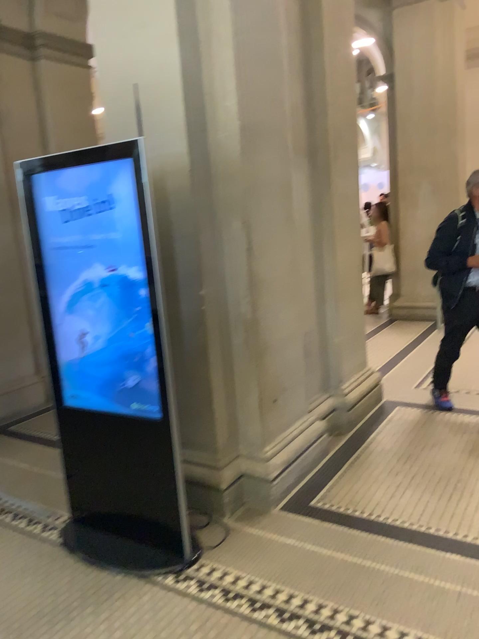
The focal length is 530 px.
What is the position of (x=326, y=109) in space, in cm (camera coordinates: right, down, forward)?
(56, -134, 344)

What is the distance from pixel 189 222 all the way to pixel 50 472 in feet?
6.35

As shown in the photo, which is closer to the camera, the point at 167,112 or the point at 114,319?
the point at 114,319

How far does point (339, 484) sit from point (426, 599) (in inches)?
36.5

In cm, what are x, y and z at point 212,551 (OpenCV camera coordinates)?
(-13, 107, 243)

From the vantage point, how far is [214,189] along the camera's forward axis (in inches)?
104

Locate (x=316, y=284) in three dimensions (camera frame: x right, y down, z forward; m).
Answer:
(0.51, -0.22, 3.56)

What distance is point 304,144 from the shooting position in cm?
326

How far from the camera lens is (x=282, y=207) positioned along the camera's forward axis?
9.70 ft

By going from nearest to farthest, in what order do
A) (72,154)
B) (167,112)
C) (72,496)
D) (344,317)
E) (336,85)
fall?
(72,154), (167,112), (72,496), (336,85), (344,317)

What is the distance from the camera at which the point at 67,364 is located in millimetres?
2559

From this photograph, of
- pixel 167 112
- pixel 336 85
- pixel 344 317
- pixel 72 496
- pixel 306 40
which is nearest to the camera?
pixel 167 112

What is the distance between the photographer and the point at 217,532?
101 inches

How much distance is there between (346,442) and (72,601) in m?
1.90

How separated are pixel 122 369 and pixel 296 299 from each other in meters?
1.20

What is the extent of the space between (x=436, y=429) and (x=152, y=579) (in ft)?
6.97

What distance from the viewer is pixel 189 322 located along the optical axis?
2.69 metres

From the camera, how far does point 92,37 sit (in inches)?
105

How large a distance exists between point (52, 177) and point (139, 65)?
70 cm

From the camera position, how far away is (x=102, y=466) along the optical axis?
2.55 meters

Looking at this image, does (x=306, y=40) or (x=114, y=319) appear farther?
(x=306, y=40)

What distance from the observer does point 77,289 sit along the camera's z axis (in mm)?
2404

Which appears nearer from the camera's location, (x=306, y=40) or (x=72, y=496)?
(x=72, y=496)
